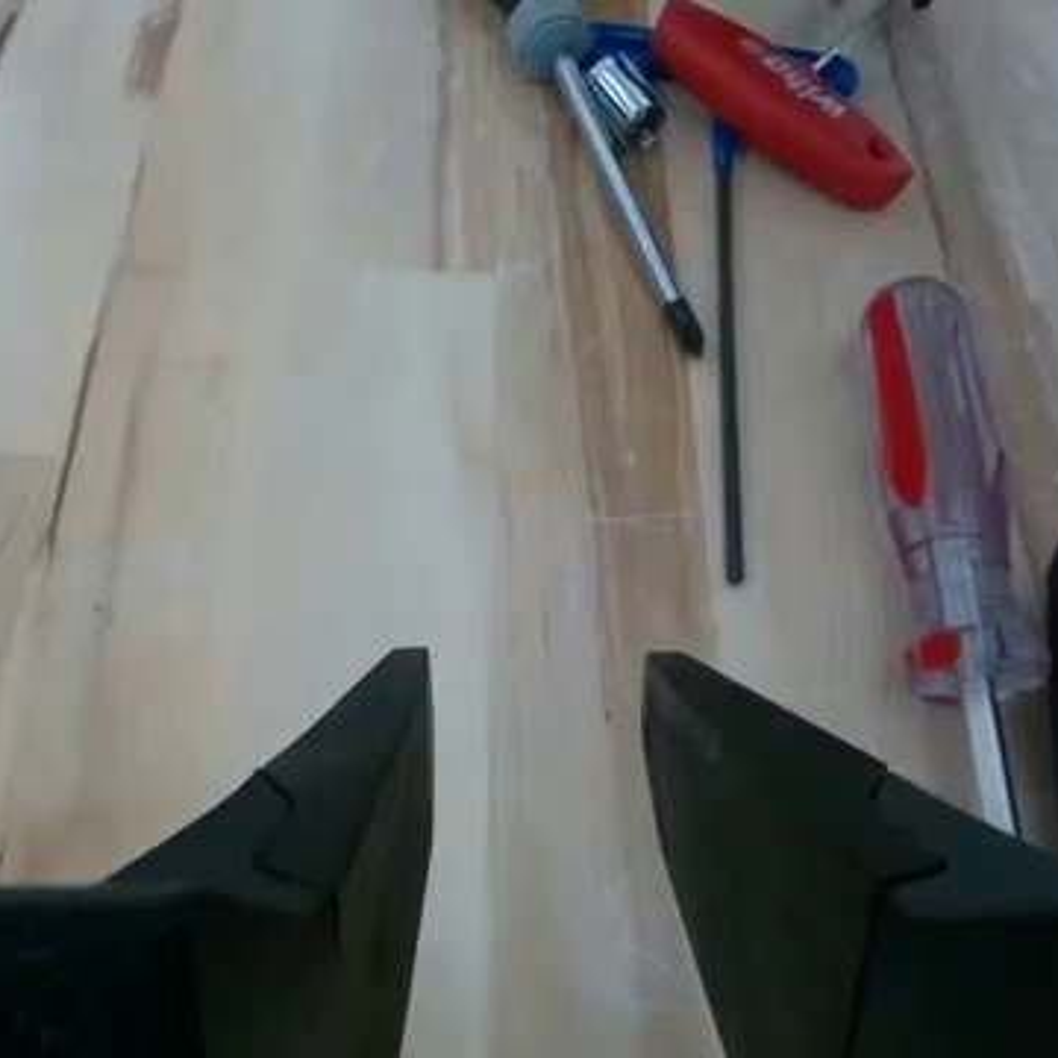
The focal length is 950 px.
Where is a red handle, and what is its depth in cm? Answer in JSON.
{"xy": [765, 89], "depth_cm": 24.4}
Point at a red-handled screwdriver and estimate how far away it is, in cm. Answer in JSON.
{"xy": [974, 659], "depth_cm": 16.6}
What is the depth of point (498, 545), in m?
0.194
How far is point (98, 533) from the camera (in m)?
0.190
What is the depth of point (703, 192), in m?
0.247
